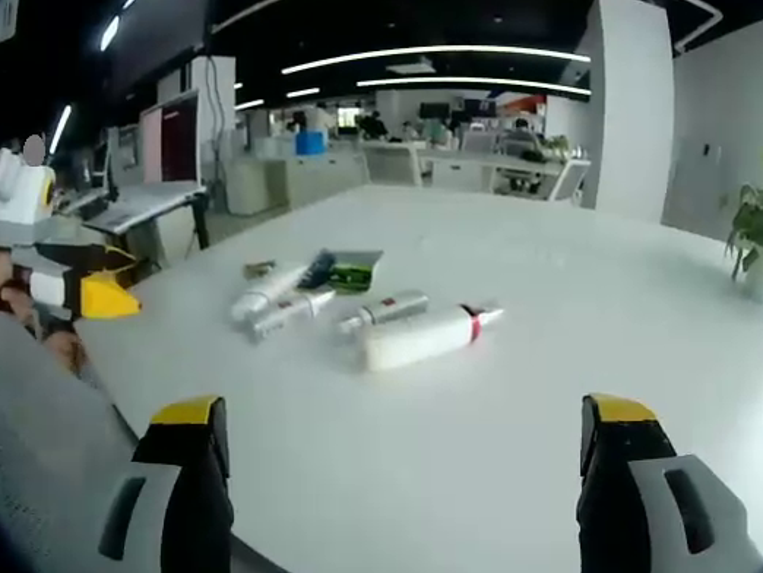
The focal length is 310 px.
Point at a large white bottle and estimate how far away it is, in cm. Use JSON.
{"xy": [420, 336], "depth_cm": 30.7}
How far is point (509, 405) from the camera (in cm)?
25.3
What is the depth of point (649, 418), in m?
0.07
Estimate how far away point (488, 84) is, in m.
4.87
